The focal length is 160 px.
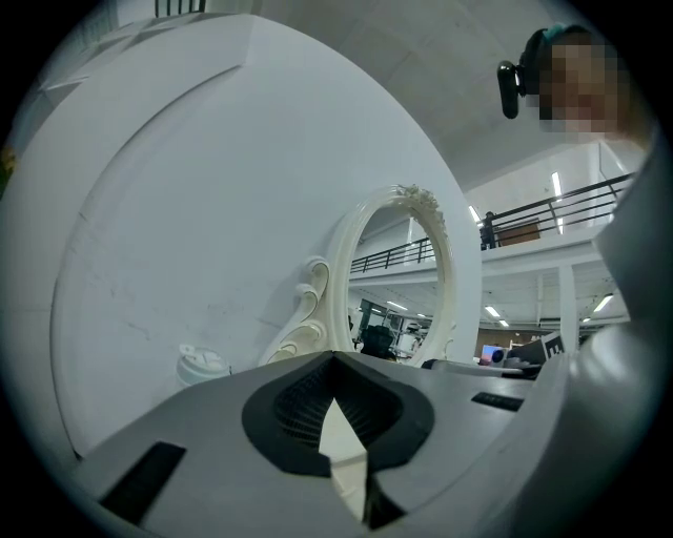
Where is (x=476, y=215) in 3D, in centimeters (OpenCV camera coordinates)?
(456.2, -171.1, 399.9)

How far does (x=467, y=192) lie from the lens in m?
3.719

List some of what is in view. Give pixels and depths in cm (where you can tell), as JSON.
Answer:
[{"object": "mirror", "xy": [405, 285]}, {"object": "cup", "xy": [202, 365], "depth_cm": 16.9}]

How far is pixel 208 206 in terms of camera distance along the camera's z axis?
293mm

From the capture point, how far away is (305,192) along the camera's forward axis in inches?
15.96

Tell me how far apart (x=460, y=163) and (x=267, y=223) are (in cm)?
554.7

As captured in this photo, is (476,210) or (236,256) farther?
(476,210)

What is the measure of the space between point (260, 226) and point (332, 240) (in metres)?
0.176

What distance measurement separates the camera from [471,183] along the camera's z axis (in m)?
3.525

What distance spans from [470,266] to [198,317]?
130.9 cm

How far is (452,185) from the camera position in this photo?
3.063 feet

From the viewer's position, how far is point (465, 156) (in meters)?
3.096

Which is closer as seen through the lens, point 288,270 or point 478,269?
point 288,270

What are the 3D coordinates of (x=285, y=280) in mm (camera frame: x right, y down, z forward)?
(-117, 27, 355)

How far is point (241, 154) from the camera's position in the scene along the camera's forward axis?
1.102 feet

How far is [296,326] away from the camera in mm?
294

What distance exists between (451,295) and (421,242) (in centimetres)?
25.8

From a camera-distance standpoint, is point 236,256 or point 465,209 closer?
point 236,256
